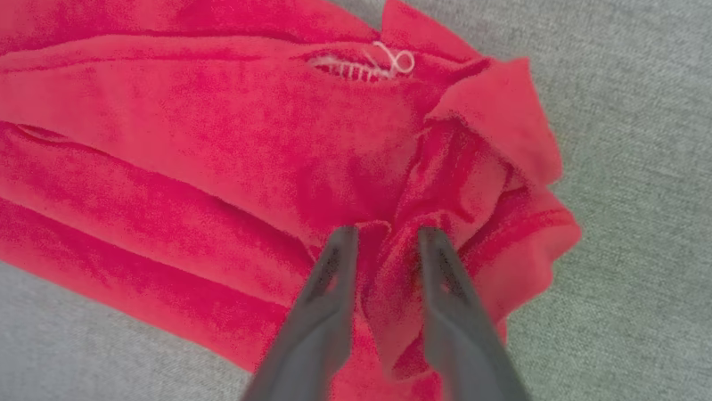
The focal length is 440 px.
Query: How far away does point <254, 221> sit from the point where this was shot (inches)?
Result: It's about 5.1 inches away.
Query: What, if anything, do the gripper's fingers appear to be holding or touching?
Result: The fingers are open over a fold of the red fabric, but it isn't clear whether they are touching it.
Query: Need depth of the garment at <168, 110> from the camera. Report lengths in inches.
Result: The camera is 4.8 inches from the garment at <168, 110>.
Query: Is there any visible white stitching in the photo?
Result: Yes, there is some white stitching near the top of the photo.
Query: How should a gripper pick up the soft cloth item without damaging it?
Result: Pinch a raised fold gently and lift slowly, avoiding pulling on any loose threads.
Query: which one closer to camera, point <536, 349> or point <129, 364>?
Result: Point <536, 349> is closer.
